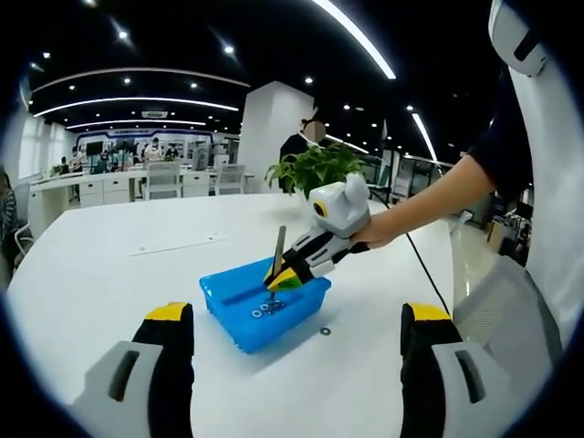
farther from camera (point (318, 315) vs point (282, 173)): point (282, 173)
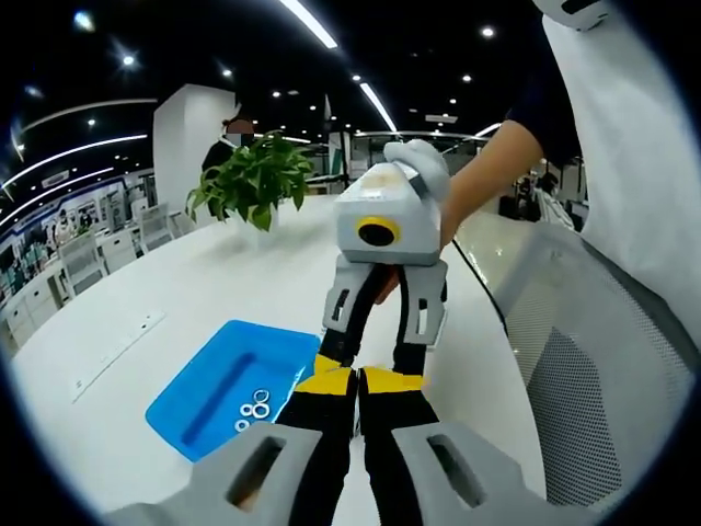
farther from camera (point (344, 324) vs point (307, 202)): point (307, 202)
